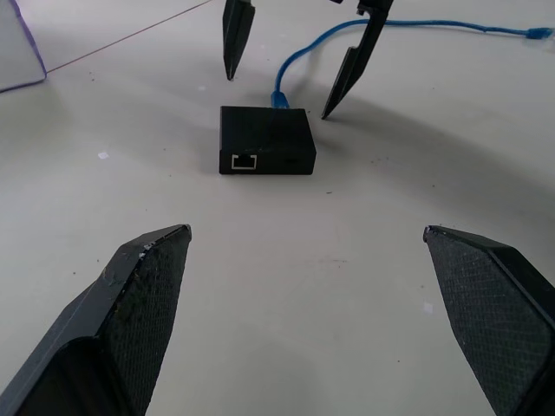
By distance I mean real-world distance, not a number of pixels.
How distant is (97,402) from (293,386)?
7.9 cm

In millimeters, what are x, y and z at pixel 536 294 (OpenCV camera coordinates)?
(48, 16, 63)

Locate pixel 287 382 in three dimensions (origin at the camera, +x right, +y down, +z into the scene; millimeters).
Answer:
(4, 62, 122)

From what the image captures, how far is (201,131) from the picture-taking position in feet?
0.716

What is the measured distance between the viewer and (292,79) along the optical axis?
0.267 metres

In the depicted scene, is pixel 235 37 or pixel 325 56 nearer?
pixel 235 37

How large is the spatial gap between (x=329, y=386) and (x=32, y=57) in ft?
0.827

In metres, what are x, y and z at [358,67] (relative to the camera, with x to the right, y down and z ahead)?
(0.052, -0.091, 0.216)

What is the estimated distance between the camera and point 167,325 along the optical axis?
0.270 ft

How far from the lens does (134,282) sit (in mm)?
66

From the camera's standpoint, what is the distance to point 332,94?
229 millimetres

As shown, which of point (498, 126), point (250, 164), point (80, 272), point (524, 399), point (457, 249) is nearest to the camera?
point (524, 399)

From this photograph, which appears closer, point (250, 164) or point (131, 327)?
point (131, 327)

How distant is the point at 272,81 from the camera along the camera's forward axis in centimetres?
26.1

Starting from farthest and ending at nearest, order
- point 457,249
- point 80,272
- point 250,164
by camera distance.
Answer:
1. point 250,164
2. point 80,272
3. point 457,249

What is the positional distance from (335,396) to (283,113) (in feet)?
0.533

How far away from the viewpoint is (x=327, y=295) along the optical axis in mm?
152

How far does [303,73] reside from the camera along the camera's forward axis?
0.274 metres

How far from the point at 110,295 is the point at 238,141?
145 millimetres

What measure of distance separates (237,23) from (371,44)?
0.282ft

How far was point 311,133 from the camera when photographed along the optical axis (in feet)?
0.752

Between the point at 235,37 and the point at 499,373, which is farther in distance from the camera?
the point at 235,37
